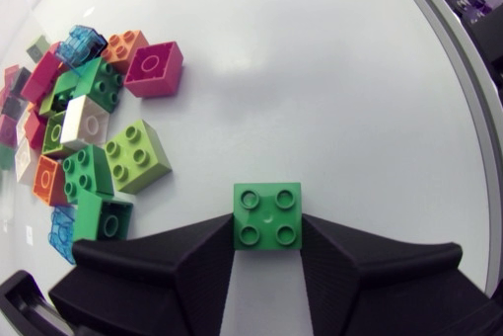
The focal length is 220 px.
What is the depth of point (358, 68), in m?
0.143
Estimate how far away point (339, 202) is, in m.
0.120
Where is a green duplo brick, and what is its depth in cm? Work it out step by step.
Position in the image: (267, 215)
Opposite edges: (233, 216), (301, 216)
Span in pixels = 301 - 233 = 68 px
Real span ≈ 3.2 cm
Distance = focal length · real span / span in pixels = 220 · 3.2 / 68 = 10.4 cm
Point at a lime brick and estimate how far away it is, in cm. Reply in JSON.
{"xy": [137, 155], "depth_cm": 10.8}
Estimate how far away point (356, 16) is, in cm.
15.9
